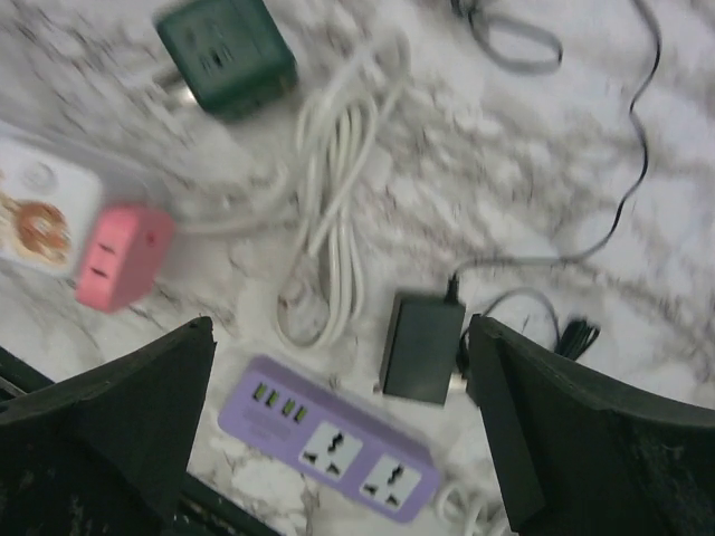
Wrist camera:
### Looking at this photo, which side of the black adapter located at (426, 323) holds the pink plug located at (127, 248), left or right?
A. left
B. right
A.

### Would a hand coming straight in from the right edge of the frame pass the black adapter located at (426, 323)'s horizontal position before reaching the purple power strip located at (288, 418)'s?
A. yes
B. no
A.

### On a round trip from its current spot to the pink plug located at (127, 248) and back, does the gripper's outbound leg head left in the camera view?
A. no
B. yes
B.

